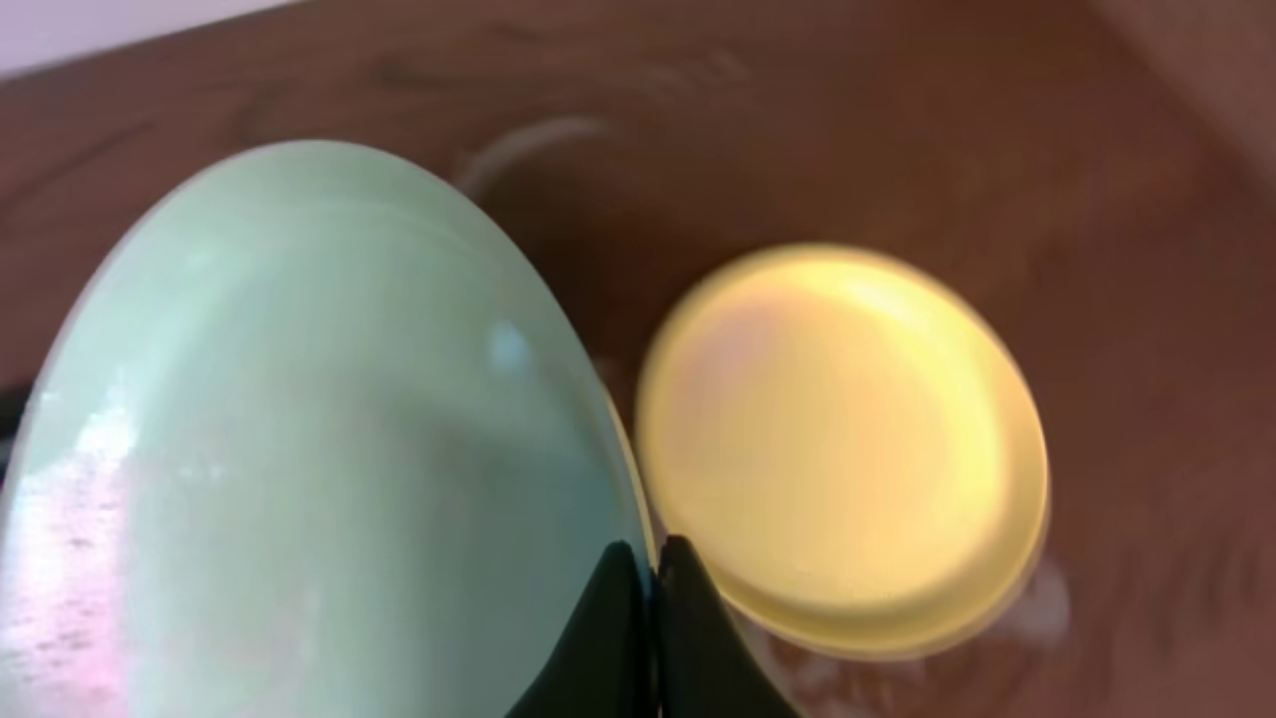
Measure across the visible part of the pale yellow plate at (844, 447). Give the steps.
Real size ≈ 19.8 cm
Opposite edges: (708, 281), (986, 620)
Size in the image = √((986 - 708)² + (620 - 281)²) = 438 px
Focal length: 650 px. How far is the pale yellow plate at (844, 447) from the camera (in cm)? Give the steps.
Distance = focal length · real size / size in the image = 650 · 19.8 / 438 = 29.4 cm
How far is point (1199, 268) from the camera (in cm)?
35.2
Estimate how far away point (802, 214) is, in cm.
35.5
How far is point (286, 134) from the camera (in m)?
0.36
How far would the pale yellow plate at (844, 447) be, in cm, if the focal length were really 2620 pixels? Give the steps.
Distance = focal length · real size / size in the image = 2620 · 19.8 / 438 = 118.4 cm
